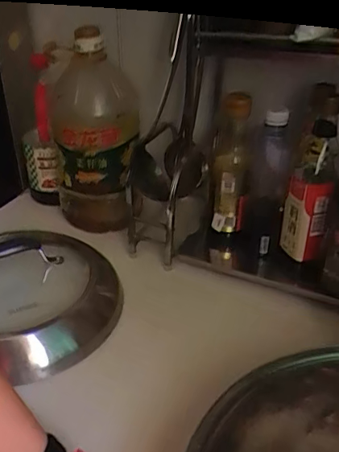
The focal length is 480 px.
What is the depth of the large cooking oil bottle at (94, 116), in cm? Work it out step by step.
Endpoints: (94, 25), (94, 232)
Real size ≈ 35.4 cm
Size in pixels = 232 - 25 = 207 px
Distance from the camera = focal length × real size / size in pixels = 480 × 35.4 / 207 = 82.1 cm
